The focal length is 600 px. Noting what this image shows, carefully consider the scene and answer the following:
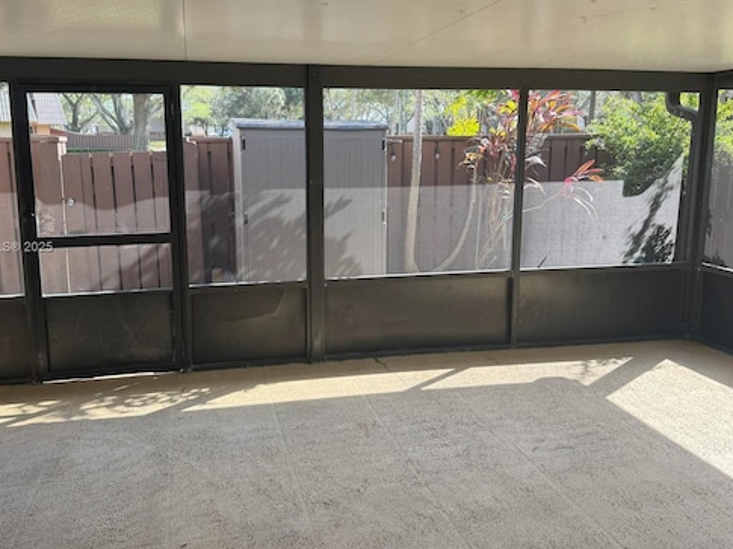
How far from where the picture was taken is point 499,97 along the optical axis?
176 inches

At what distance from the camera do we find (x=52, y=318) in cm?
393

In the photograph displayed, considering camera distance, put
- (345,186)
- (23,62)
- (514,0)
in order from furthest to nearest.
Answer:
(345,186) > (23,62) > (514,0)

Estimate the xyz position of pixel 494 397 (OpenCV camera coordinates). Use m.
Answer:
(0.80, 0.76, 3.81)

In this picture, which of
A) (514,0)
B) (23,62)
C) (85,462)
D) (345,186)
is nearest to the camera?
(514,0)

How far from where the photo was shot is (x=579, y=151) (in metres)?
4.73

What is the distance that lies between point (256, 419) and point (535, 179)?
2776mm

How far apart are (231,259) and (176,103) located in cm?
111

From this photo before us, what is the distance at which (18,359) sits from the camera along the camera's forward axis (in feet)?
12.9

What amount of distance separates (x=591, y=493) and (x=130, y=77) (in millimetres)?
3498

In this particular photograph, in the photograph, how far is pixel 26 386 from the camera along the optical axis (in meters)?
3.91

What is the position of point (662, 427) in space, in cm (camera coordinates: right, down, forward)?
(164, 84, 342)

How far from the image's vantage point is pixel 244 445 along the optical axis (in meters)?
3.14

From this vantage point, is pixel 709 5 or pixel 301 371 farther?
pixel 301 371

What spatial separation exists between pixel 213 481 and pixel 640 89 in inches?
162

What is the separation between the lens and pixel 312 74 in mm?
3986

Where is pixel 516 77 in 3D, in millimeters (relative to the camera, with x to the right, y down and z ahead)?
(1094, -1443, 4366)

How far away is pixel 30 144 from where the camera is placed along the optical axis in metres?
3.69

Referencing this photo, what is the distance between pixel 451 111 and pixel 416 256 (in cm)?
112

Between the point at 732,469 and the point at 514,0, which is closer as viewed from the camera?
the point at 514,0

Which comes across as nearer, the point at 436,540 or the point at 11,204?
the point at 436,540

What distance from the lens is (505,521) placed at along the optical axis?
2.55 m

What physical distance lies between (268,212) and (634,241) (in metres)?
2.98
